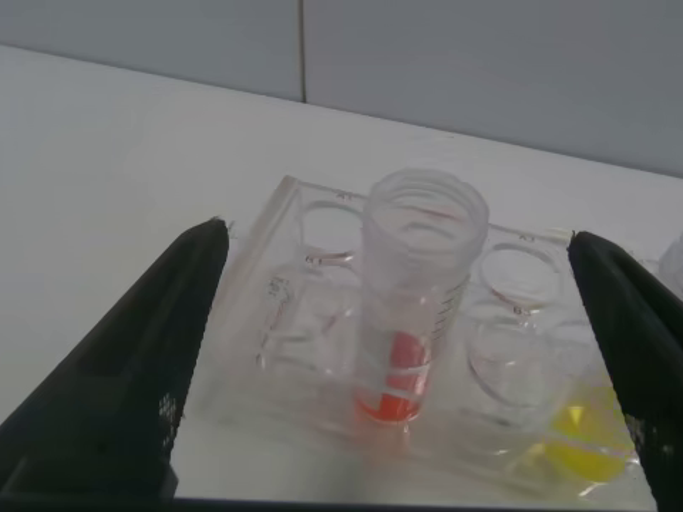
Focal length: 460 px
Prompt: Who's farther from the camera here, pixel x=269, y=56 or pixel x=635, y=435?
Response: Pixel x=269, y=56

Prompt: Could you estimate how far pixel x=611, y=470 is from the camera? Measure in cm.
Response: 15.4 centimeters

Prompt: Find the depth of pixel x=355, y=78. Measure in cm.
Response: 35.1 centimeters

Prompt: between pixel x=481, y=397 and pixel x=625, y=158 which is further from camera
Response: Pixel x=625, y=158

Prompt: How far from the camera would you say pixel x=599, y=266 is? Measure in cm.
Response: 10.3 centimeters

